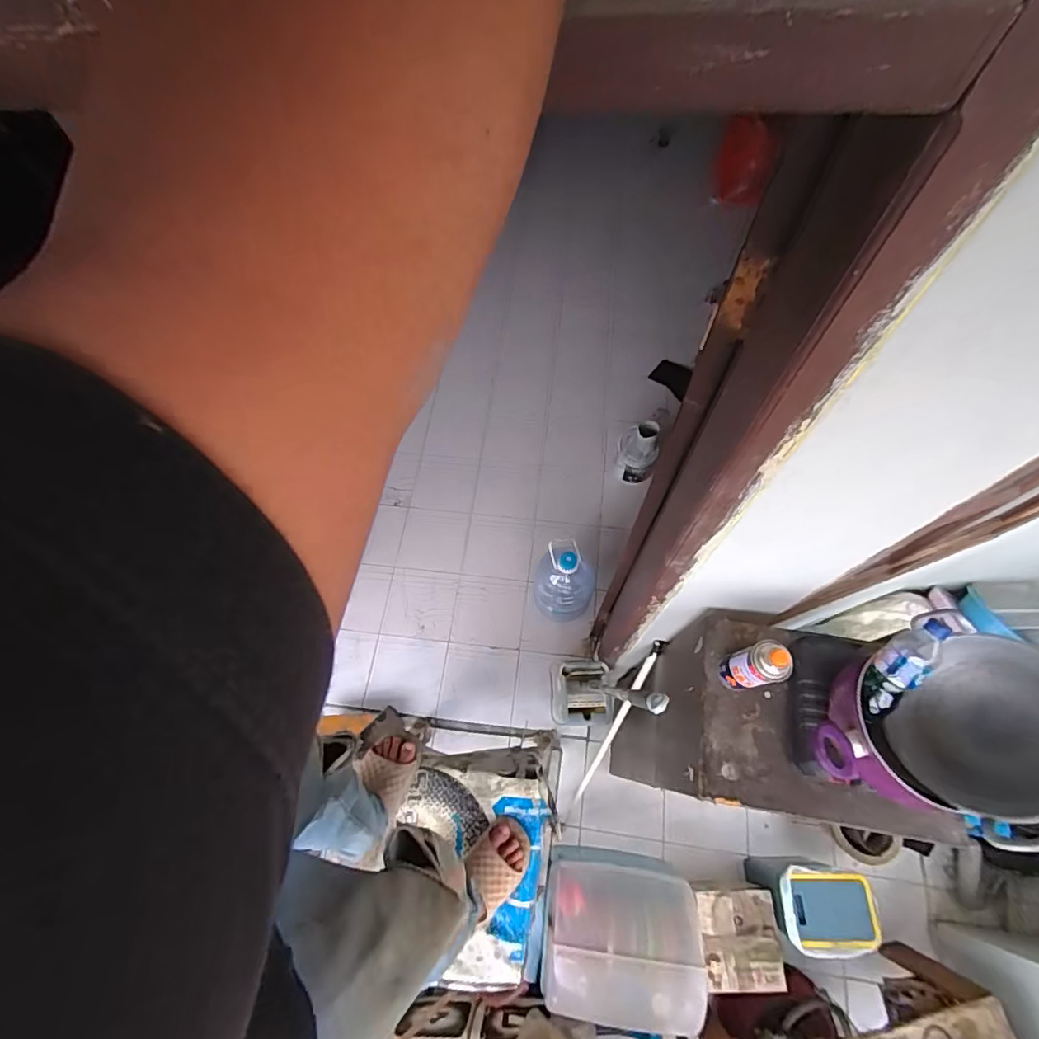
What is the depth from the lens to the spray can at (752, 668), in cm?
91.0
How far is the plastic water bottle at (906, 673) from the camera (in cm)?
81.7
